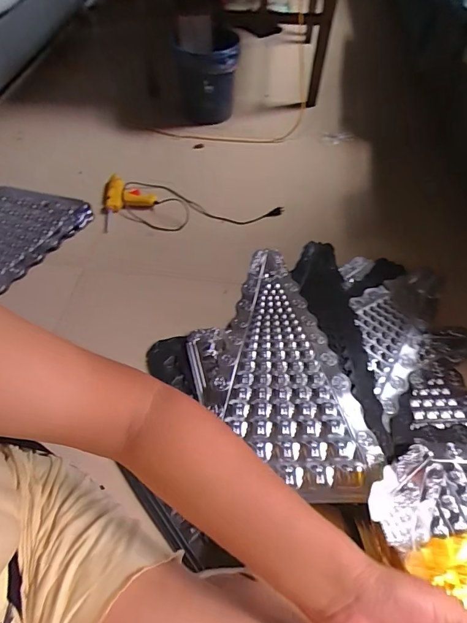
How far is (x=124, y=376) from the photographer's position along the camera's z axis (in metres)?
0.346

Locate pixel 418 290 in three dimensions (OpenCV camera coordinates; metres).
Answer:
(0.502, -0.057, 1.091)

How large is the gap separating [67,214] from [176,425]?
3.619 feet

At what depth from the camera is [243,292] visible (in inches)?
42.93

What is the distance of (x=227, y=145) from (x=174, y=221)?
458 millimetres

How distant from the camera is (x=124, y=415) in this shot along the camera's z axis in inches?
12.87

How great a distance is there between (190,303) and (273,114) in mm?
1064

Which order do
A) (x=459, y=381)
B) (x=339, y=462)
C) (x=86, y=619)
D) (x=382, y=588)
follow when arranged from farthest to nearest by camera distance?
(x=459, y=381) > (x=339, y=462) > (x=86, y=619) > (x=382, y=588)

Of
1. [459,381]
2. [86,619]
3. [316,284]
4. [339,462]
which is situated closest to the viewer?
[86,619]

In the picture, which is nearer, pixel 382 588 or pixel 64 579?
pixel 382 588

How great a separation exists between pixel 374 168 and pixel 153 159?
2.553 ft

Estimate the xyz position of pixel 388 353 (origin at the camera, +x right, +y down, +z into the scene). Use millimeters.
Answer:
(371, 100, 958)

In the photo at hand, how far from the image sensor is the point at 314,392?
0.857m

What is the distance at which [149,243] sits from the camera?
119.9 centimetres

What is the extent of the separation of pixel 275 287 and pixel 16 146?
1.202 m

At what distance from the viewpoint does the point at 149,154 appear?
1488 millimetres

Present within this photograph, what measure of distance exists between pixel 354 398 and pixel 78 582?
64.7cm

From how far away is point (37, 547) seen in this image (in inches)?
14.42

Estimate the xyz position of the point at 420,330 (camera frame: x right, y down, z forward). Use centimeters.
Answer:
(46.8, 4.7, 100.6)

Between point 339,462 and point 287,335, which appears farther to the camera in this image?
point 287,335

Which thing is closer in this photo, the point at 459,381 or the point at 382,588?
the point at 382,588

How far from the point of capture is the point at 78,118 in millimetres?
1668

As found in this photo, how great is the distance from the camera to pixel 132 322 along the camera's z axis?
1021 mm
